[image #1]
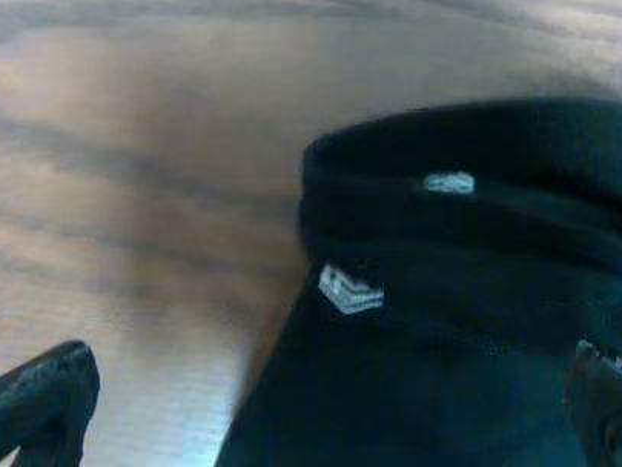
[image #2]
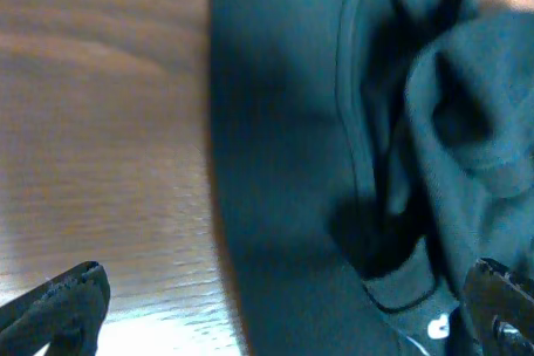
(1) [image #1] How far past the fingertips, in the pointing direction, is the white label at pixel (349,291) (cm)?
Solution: 4 cm
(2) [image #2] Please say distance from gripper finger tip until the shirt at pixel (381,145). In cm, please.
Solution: 9 cm
